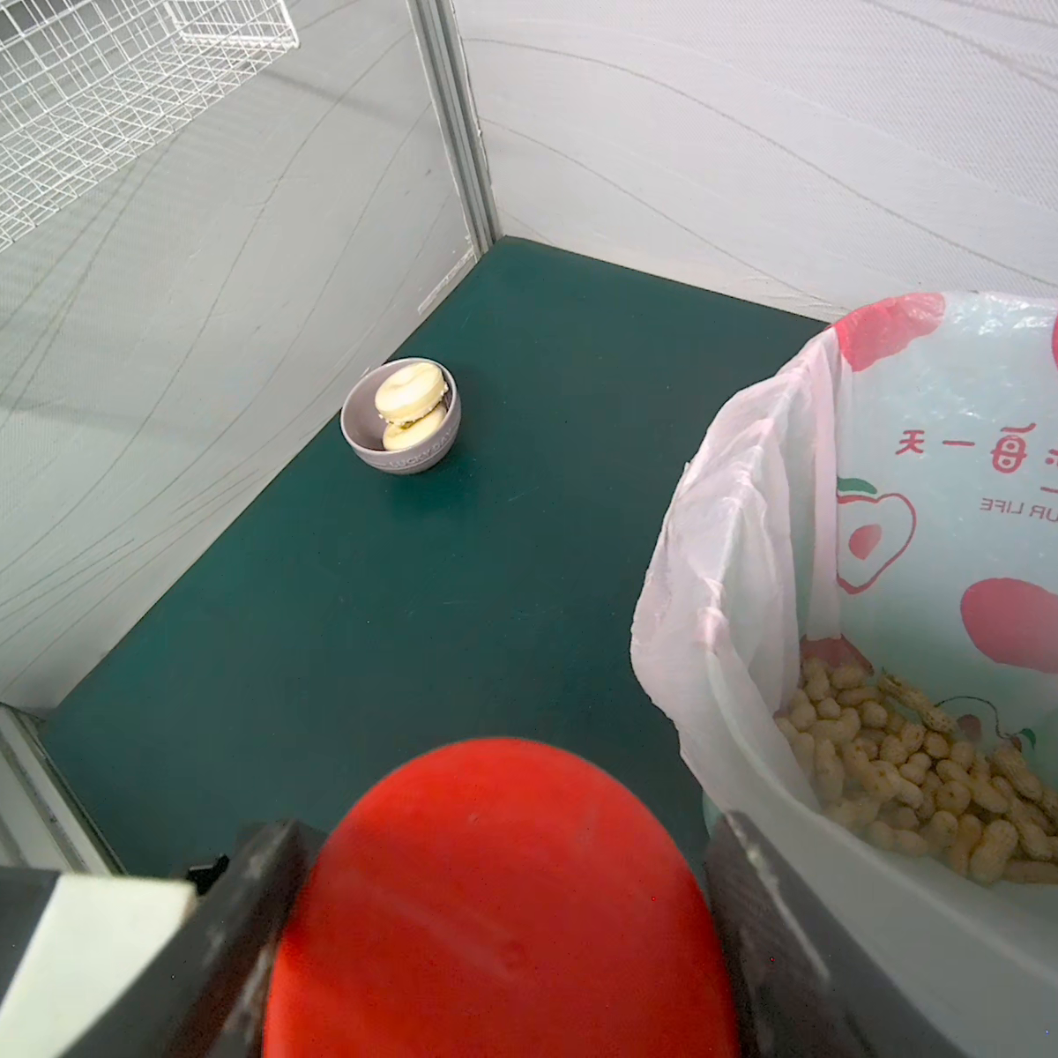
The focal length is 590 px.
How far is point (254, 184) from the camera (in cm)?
57.6
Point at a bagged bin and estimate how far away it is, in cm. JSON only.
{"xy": [1010, 497], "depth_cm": 26.3}
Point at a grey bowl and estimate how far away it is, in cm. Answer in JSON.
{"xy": [364, 428], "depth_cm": 59.7}
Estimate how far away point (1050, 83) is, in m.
0.404
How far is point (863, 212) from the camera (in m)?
0.528
